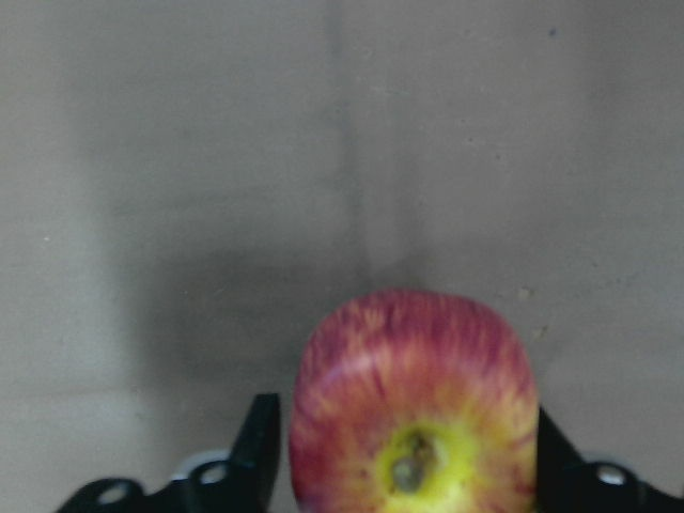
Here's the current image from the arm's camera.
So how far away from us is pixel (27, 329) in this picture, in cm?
It's about 16.7 centimeters away.
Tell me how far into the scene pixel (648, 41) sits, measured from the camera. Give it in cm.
It's 13.8 centimeters away.
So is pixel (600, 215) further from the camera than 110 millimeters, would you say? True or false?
true
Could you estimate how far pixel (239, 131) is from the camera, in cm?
I'd say 15.0 centimeters.
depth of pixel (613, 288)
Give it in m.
It's about 0.152 meters away.
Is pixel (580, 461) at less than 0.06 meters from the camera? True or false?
false
